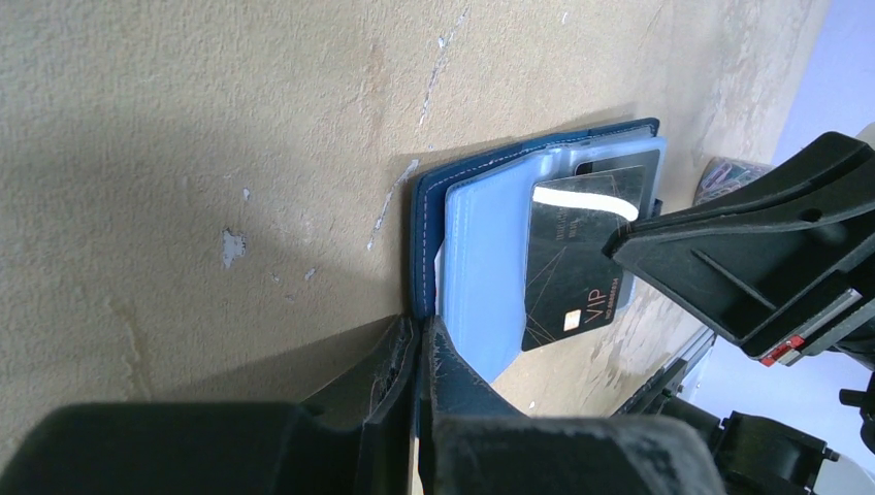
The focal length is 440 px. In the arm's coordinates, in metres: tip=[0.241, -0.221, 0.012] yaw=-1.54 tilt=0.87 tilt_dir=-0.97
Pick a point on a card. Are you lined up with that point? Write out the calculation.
Card: at (578, 268)
Going straight down, the gripper lands at: (406, 318)
Gap right in the picture ≈ 0.087 m
Gap up in the picture ≈ -0.005 m (measured parallel to the ground, though from here the point appears above the landing spot)
Picture right, in the arm's axes = (cos(yaw), sin(yaw)) = (cos(-1.54), sin(-1.54)) = (0.031, -1.000)
Picture up, in the arm's axes = (-sin(yaw), cos(yaw)) = (1.000, 0.031)
Move = gap right × picture right + gap up × picture up = 0.087 × (0.031, -1.000) + (-0.005) × (1.000, 0.031) = (-0.002, -0.087) m
Target = tip + move = (0.241, -0.221) + (-0.002, -0.087) = (0.239, -0.308) m
Length of the move = √((-0.002)² + (-0.087)²) = 0.087 m
Lined up (within 0.02 m)? 0.087 ≥ 0.02, so no
